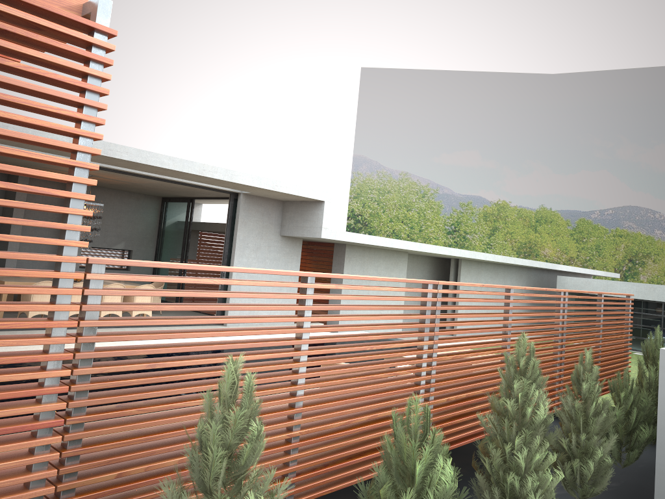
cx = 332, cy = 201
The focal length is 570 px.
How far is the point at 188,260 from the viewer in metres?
19.2

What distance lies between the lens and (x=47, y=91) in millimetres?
2969

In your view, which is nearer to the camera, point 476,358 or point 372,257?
point 476,358

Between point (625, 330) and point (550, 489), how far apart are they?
21.5 feet

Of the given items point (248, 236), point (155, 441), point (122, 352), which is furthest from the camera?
point (248, 236)

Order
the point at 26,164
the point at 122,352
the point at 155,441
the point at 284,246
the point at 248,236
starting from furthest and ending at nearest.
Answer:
the point at 284,246
the point at 248,236
the point at 26,164
the point at 155,441
the point at 122,352

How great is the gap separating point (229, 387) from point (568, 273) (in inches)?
1231

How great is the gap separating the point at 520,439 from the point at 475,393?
1156mm

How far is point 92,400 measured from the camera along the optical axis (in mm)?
3154

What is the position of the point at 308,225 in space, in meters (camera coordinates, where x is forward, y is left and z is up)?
(14.54, 0.62, -0.60)

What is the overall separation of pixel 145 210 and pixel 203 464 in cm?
1568

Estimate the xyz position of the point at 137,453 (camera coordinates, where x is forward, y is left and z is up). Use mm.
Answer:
(3361, 1143, -1474)

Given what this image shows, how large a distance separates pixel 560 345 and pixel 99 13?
767 centimetres

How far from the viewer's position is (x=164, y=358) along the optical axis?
362 cm

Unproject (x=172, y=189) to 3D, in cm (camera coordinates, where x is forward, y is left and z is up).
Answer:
(1506, 420, 31)

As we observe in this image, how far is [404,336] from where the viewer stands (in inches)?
212

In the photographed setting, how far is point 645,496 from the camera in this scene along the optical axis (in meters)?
8.52

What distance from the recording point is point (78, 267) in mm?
15287

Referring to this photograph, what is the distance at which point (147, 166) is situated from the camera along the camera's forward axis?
35.6 ft

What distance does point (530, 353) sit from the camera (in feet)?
18.4

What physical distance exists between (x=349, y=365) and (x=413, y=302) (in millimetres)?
18032

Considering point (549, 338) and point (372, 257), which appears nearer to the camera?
point (549, 338)
